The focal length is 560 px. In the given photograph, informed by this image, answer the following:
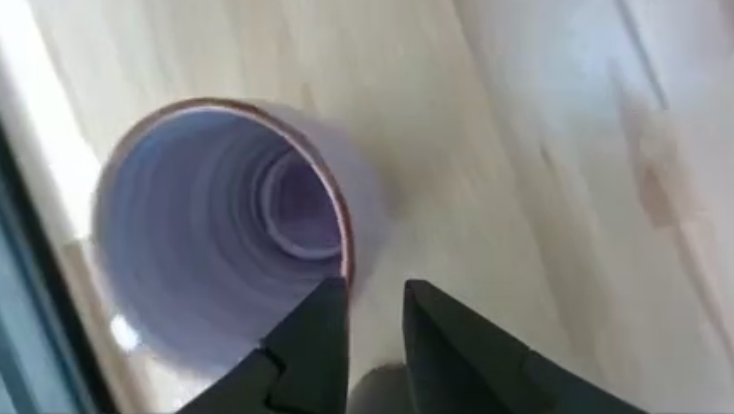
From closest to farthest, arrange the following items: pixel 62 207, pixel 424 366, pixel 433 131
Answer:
pixel 424 366, pixel 433 131, pixel 62 207

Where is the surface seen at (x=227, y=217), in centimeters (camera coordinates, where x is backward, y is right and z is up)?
(-22.9, -5.9, -0.4)

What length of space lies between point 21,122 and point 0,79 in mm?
32

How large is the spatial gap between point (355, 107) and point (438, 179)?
5.0cm

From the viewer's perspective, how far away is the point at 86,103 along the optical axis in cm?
28.9

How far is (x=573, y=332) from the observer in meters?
0.290

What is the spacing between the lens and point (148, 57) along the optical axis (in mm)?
276

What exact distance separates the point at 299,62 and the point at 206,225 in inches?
3.63

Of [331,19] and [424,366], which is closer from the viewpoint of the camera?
[424,366]

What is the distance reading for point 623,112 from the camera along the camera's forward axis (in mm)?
270

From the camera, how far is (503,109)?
0.281 meters

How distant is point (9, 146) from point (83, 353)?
14.6 cm

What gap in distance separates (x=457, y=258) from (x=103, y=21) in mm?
215

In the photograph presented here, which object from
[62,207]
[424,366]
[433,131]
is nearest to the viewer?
[424,366]

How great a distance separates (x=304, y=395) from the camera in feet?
0.204

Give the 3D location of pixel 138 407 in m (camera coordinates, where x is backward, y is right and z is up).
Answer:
(-0.359, -0.153, -0.134)

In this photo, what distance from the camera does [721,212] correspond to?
10.54 inches

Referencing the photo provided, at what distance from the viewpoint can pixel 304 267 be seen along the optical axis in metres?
0.256

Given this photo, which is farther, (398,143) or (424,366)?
(398,143)

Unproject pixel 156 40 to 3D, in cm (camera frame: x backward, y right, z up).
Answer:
(-27.4, -10.7, 8.4)

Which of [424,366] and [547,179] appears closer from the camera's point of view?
[424,366]

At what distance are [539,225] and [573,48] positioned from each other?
0.284 ft

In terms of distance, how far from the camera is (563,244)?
0.935 feet
